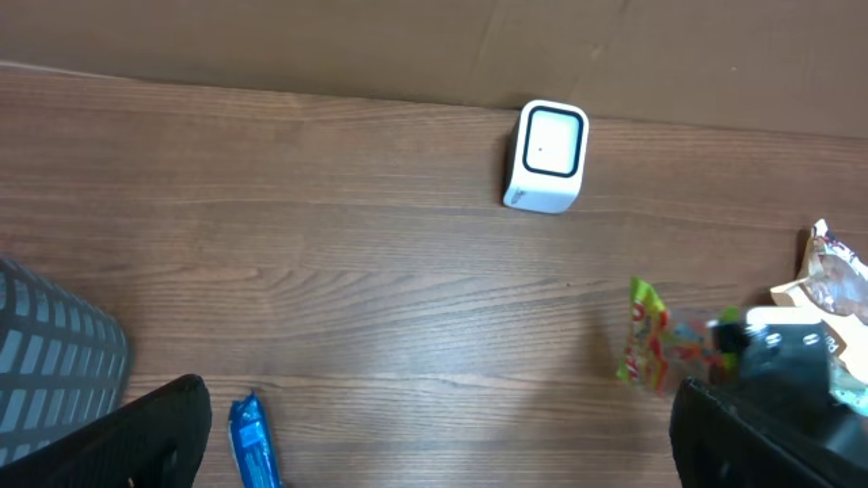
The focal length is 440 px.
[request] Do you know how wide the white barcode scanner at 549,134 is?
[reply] About 9.3 centimetres across.
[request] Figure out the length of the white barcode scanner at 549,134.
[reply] It's 13.8 centimetres long.
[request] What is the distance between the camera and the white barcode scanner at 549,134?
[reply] It's 55.1 centimetres away.
